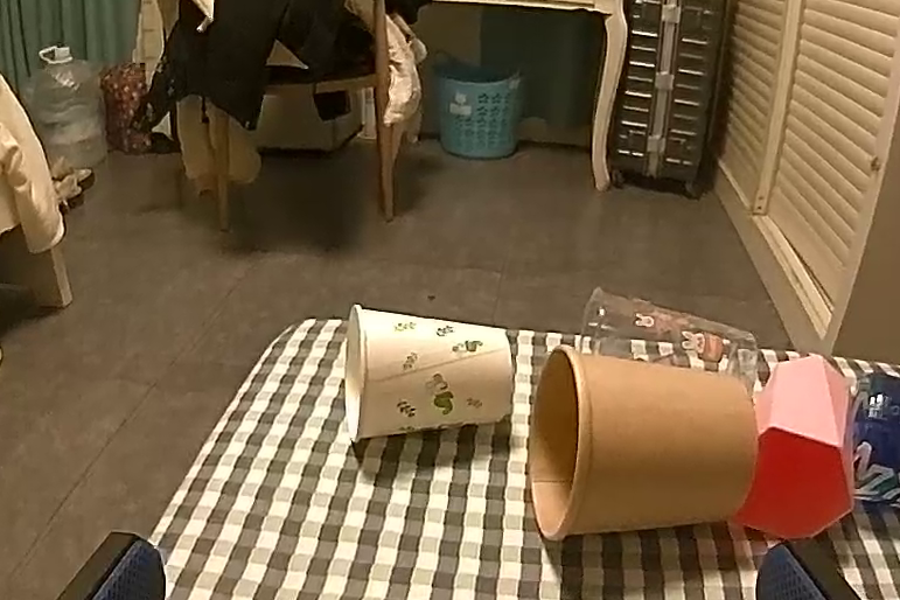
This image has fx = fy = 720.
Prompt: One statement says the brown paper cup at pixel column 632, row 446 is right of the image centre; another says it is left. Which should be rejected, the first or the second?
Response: The second

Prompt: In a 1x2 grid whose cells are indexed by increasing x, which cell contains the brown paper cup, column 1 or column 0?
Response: Column 1

